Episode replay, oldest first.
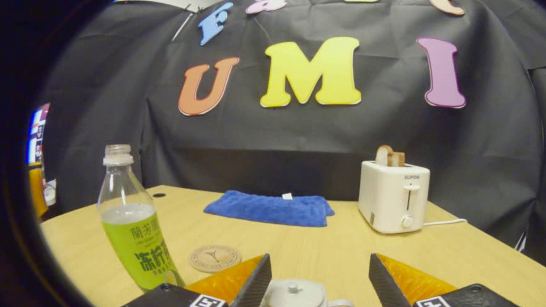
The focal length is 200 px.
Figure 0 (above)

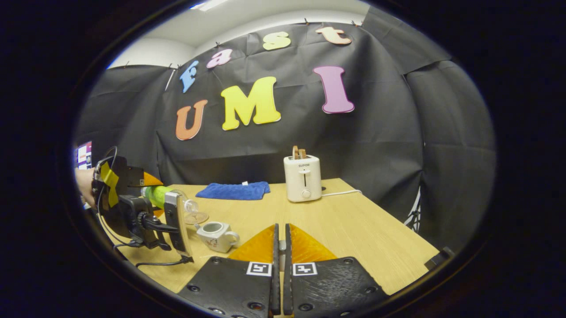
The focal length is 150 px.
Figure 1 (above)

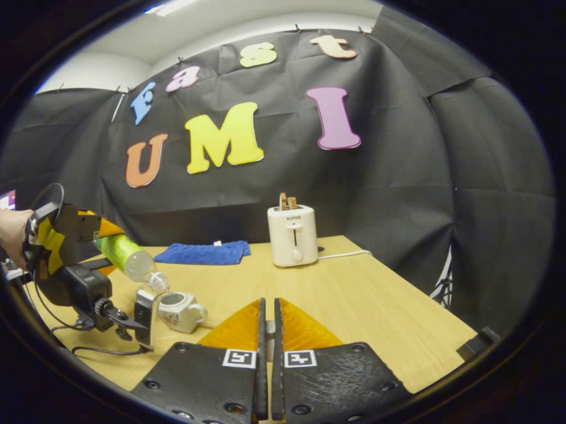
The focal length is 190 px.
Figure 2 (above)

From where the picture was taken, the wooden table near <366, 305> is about 10.4 inches away.
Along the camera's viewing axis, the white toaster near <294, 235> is 19.0 inches out.
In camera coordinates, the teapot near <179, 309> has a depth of 8.1 inches.
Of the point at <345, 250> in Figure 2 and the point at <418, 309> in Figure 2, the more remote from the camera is the point at <345, 250> in Figure 2.
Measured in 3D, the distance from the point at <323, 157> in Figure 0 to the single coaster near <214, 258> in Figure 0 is 19.5 inches.
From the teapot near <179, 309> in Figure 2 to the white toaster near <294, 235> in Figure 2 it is 13.2 inches.
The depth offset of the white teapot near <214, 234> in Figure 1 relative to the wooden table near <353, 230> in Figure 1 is -2.0 inches.
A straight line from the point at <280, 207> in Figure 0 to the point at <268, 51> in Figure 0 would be 27.8 inches long.
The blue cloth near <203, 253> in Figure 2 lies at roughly 24.8 inches from the camera.
